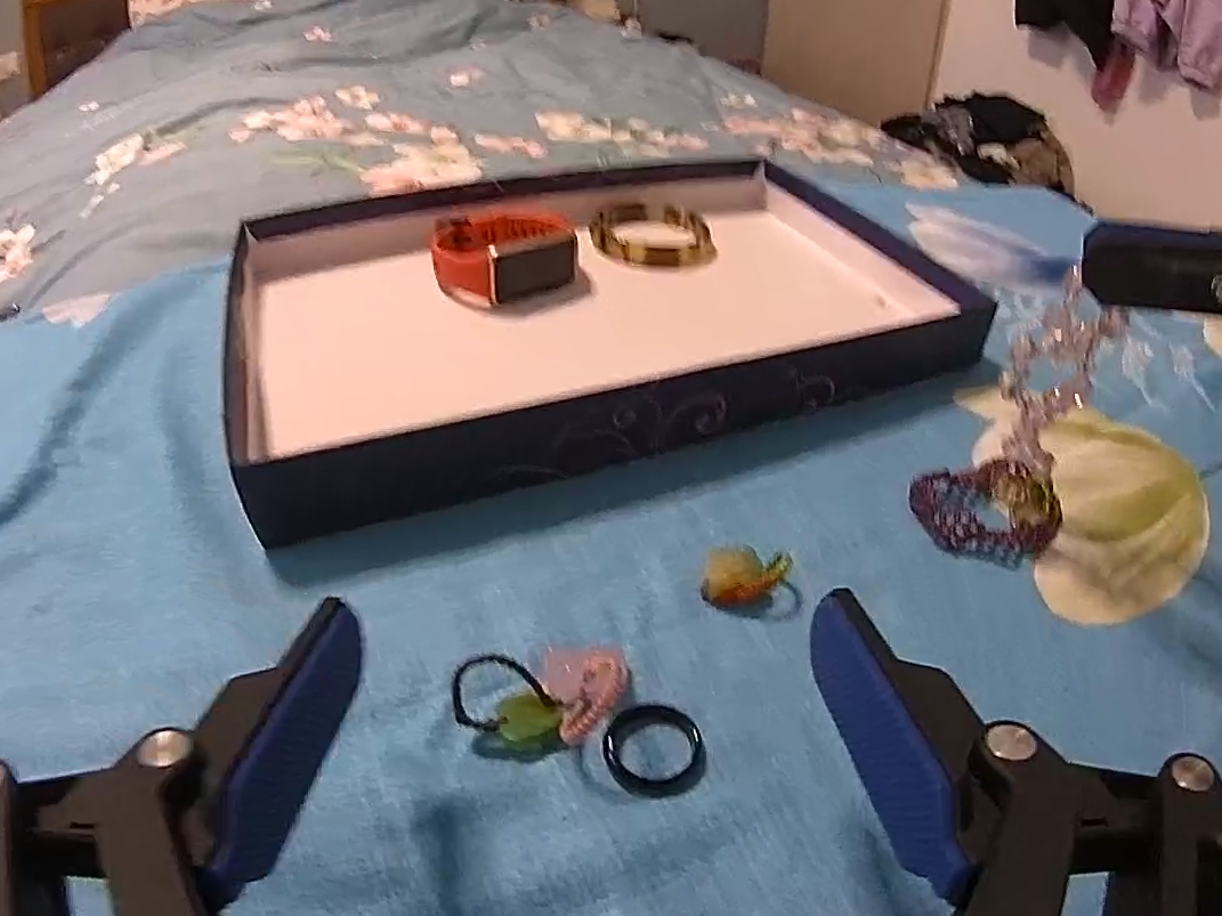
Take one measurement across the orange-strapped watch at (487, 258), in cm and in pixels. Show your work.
Actual size ≈ 6.2 cm
Edge pixels: (433, 258), (576, 258)
Apparent size = 576 - 433 = 143 px
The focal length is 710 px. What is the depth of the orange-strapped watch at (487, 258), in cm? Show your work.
Depth = focal length · actual size / apparent size = 710 · 6.2 / 143 = 30.8 cm
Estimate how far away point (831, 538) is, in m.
0.201
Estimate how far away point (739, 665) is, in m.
0.165
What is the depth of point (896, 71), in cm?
187.8
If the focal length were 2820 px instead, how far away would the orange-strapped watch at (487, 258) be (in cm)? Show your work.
Depth = focal length · actual size / apparent size = 2820 · 6.2 / 143 = 122.3 cm
